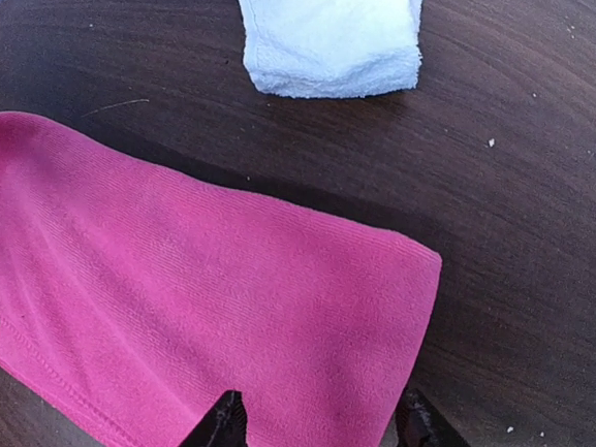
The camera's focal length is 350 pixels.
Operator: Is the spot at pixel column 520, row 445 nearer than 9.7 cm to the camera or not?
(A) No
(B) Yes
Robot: (A)
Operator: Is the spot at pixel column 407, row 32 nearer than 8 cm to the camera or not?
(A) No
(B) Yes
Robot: (A)
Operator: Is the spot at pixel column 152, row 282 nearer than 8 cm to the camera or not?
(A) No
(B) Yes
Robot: (A)
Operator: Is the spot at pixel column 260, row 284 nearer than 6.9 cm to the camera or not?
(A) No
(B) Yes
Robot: (A)
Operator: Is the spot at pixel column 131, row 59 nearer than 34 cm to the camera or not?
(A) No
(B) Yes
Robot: (B)
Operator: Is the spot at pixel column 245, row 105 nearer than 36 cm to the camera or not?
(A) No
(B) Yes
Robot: (B)
